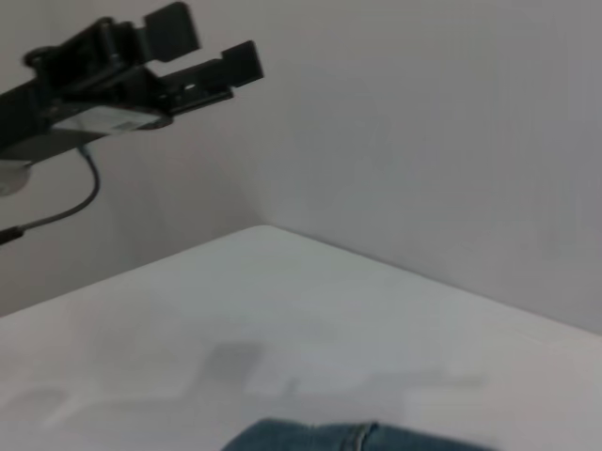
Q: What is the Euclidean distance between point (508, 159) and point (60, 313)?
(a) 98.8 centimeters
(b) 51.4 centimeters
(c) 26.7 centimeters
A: (b) 51.4 centimeters
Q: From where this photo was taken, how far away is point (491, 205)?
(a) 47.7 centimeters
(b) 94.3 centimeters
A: (a) 47.7 centimeters
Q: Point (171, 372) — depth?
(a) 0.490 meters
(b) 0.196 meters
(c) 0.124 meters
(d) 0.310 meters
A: (a) 0.490 meters
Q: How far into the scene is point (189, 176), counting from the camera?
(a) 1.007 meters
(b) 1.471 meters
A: (a) 1.007 meters
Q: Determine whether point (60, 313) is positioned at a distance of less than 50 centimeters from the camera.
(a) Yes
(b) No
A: (b) No
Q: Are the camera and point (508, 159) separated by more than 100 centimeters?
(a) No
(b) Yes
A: (a) No
